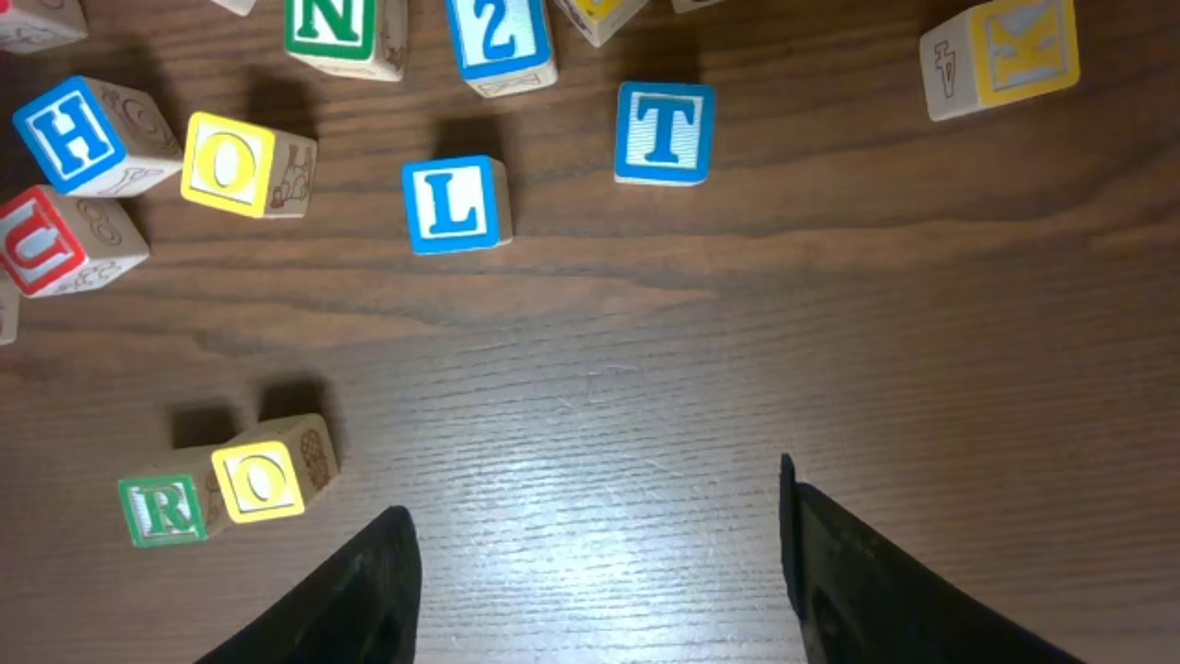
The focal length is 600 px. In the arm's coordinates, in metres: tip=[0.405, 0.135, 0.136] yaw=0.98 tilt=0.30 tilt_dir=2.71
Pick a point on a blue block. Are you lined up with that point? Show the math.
Blue block: at (452, 187)
Where the gripper would land: (603, 368)
Gap right in the picture ≈ -0.050 m
Gap up in the picture ≈ 0.067 m
Picture right, in the arm's axes = (cos(yaw), sin(yaw)) = (cos(0.98), sin(0.98)) = (0.557, 0.830)
Picture up, in the arm's axes = (-sin(yaw), cos(yaw)) = (-0.830, 0.557)
Move = gap right · picture right + gap up · picture up = -0.050 · (0.557, 0.830) + 0.067 · (-0.830, 0.557) = (-0.083, -0.004) m
Target = tip + move = (0.405, 0.135) + (-0.083, -0.004) = (0.322, 0.131) m
Distance to move = √((-0.083)² + (-0.004)²) = 0.083 m
Lined up (within 0.02 m)? 0.083 ≥ 0.02, so no
